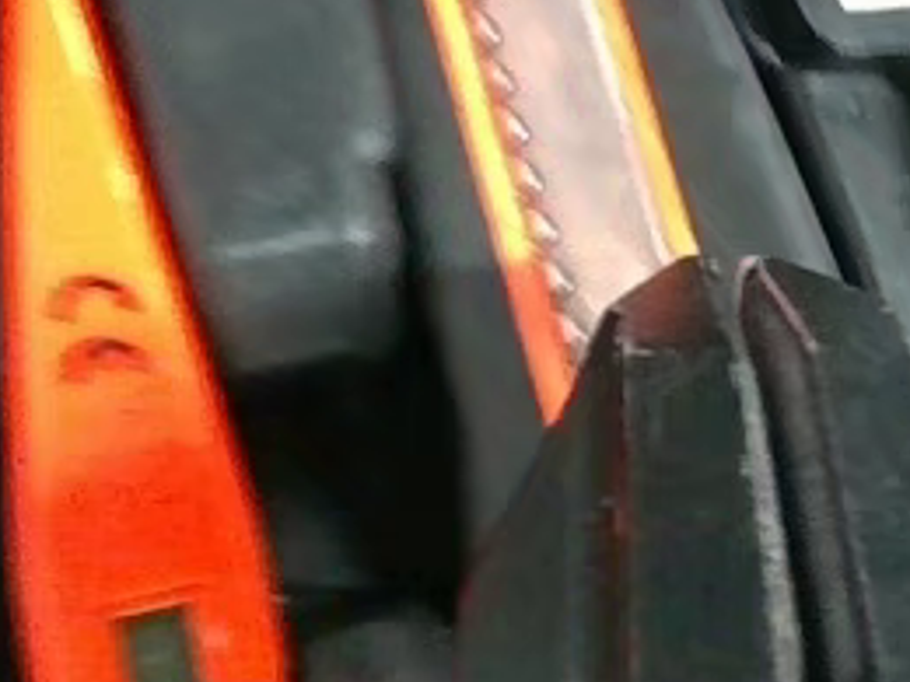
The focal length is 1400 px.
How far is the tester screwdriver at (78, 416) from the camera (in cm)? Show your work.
Physical size ≈ 1.5 cm
Edges: (4, 430), (217, 391)
Size in pixels = √((217 - 4)² + (430 - 391)²) = 217 px
Distance from the camera = focal length · physical size / size in pixels = 1400 · 1.5 / 217 = 9.7 cm
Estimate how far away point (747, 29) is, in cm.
13.1
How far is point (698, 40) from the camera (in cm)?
12.9
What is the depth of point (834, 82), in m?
0.130
